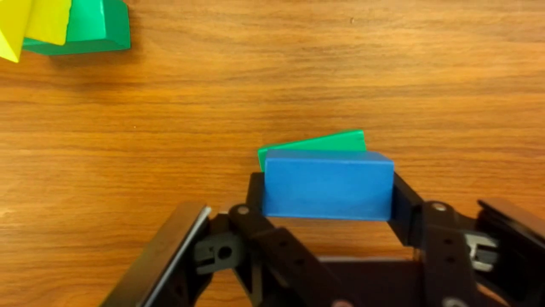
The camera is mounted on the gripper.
Query: Planning a pinch grasp on the toy block: how wide is it?
A: 72 mm B: 35 mm
Result: B
Query: how long is the toy block actually, not in the image
A: 61 mm B: 87 mm
Result: A
Query: Estimate the camera's range to the toy block.
A: 99 mm B: 151 mm
Result: B
